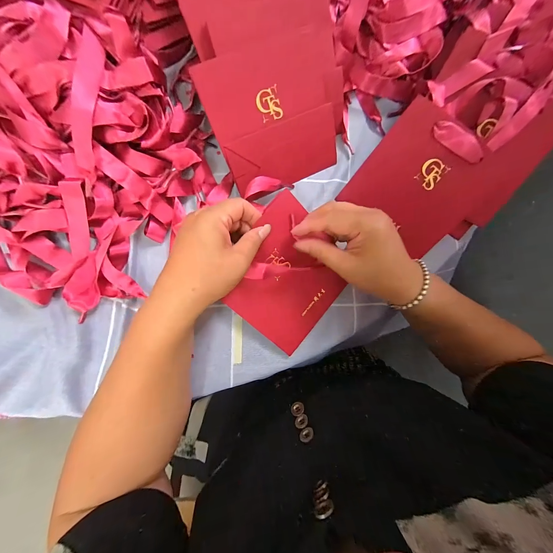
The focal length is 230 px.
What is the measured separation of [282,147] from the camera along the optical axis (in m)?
0.286

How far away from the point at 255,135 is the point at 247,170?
38mm

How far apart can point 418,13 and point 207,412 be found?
69.6 cm

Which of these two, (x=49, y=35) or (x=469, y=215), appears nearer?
(x=49, y=35)

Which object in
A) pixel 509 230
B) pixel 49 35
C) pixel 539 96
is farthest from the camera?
pixel 509 230

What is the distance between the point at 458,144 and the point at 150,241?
1.221ft

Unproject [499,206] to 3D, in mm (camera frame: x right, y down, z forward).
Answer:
(281, -89, 294)

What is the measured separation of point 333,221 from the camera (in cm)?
22.2

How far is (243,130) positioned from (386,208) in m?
0.198

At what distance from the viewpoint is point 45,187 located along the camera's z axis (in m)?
0.235

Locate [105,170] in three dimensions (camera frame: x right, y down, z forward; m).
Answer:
(-0.181, -0.112, 0.247)

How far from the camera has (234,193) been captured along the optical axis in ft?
0.980

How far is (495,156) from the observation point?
0.874ft

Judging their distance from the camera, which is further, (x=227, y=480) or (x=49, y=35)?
(x=227, y=480)

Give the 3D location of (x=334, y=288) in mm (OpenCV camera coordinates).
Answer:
(72, 15, 293)

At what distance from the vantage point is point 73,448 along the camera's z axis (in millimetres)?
207

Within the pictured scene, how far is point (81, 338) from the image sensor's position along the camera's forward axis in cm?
25.7

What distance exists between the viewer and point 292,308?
0.922 ft

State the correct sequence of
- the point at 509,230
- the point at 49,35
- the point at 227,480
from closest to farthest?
the point at 49,35 < the point at 227,480 < the point at 509,230

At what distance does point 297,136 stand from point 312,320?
0.745 ft

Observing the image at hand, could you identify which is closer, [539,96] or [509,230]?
[539,96]

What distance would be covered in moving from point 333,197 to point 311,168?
48 millimetres

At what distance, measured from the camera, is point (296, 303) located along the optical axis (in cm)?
28.2
